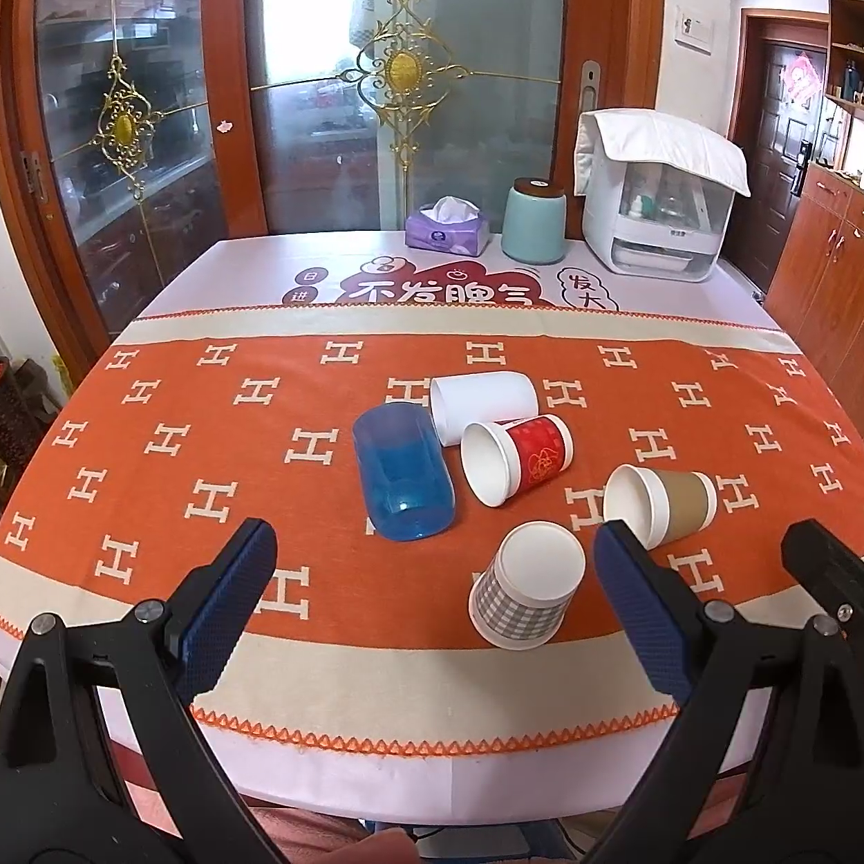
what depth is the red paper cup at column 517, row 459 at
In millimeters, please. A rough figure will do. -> 327 millimeters
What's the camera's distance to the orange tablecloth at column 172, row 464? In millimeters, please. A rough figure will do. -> 383 millimeters
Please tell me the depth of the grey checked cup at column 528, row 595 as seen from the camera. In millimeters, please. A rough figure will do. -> 224 millimeters
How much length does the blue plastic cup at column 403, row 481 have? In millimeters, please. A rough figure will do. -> 117 millimeters
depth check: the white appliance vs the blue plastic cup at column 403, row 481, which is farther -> the white appliance
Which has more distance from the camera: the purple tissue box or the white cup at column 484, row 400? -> the purple tissue box
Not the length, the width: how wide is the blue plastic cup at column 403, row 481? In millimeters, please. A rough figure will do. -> 69 millimeters
